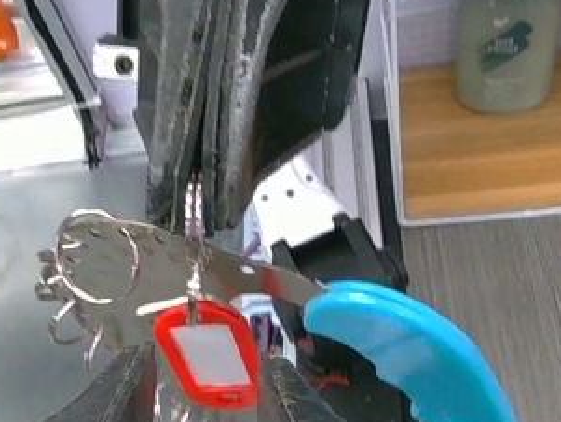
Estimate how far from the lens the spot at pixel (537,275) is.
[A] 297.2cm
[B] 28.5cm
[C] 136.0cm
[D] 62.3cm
[D] 62.3cm
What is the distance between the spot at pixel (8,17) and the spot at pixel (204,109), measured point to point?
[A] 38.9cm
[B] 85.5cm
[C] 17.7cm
[B] 85.5cm
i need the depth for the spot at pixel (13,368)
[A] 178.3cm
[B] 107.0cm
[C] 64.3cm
[C] 64.3cm
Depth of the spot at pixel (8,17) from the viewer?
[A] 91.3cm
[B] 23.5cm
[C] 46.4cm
[A] 91.3cm
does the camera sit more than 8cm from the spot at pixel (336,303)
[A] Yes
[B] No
[A] Yes
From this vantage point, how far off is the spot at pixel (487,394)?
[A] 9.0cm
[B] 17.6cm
[B] 17.6cm
